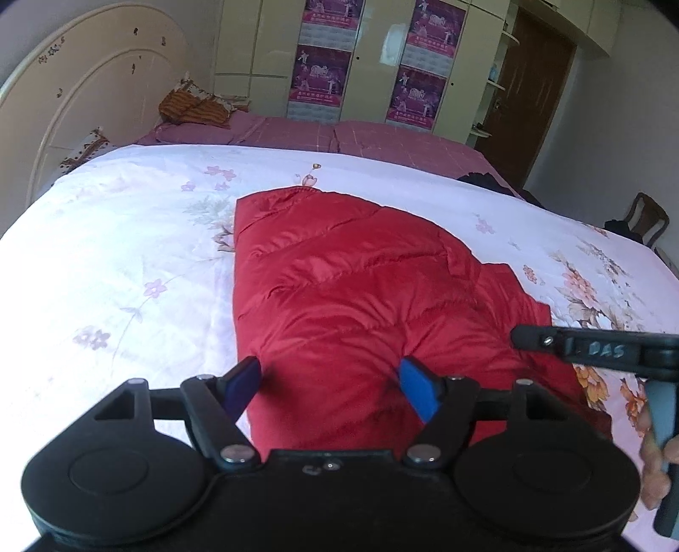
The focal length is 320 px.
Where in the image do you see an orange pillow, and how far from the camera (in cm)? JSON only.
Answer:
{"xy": [191, 106], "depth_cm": 130.9}

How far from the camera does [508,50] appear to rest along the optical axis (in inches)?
80.27

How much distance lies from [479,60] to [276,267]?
268.4 centimetres

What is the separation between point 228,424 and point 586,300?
0.554 m

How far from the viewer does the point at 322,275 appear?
197 mm

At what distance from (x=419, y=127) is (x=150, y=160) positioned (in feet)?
7.710

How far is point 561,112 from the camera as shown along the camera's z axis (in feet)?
7.936

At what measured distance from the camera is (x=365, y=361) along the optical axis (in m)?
0.152

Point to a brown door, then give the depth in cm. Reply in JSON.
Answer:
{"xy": [535, 98], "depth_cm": 236.5}

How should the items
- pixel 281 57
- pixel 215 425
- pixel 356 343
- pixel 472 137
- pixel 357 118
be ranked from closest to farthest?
pixel 215 425, pixel 356 343, pixel 281 57, pixel 357 118, pixel 472 137

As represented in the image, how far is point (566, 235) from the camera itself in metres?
0.568

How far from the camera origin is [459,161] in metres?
1.613

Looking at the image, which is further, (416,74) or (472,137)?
(472,137)

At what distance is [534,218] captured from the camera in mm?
577

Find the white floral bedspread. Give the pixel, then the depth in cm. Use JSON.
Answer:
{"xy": [127, 255], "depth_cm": 28.7}

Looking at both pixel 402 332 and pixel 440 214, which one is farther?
pixel 440 214

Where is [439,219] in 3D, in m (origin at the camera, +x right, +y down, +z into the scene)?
(0.162, -0.103, 0.456)

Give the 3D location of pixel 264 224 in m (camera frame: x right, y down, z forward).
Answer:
(-0.056, -0.051, 0.250)

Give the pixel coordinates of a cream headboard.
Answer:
(85,106)

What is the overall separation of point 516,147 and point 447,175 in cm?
222.6

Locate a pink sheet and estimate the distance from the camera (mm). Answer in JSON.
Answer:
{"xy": [340, 136], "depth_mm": 1521}

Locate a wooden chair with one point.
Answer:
(645,221)

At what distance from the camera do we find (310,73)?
6.408 feet
